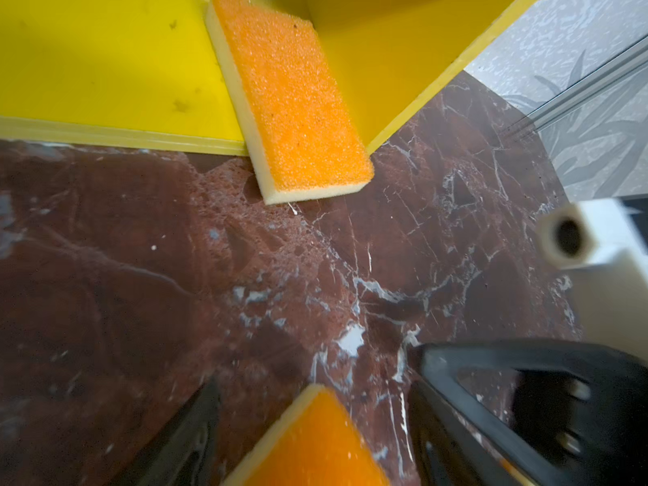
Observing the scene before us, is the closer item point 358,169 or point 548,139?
point 358,169

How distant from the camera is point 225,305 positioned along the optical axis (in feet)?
0.42

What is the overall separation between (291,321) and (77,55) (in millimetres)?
151

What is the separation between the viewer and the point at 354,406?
0.15 meters

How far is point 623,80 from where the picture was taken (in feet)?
1.76

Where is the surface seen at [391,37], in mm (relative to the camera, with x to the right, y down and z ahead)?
(41, -118, 170)

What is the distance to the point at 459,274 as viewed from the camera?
0.24 metres

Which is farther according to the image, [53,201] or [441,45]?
[441,45]

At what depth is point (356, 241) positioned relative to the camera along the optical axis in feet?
0.62

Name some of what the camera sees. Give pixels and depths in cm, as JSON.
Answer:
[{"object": "floor orange sponge", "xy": [309, 446], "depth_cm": 11.0}]

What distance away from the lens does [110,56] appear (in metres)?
0.12

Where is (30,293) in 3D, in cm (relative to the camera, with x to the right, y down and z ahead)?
(-10.4, 1.7, 9.3)

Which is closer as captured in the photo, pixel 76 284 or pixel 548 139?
pixel 76 284

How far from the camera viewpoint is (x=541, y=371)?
0.14m

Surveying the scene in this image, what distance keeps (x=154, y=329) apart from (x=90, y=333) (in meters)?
0.02

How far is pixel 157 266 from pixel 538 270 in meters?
0.40

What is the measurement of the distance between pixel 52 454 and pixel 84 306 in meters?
0.04

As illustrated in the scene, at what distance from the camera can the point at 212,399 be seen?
0.289 feet
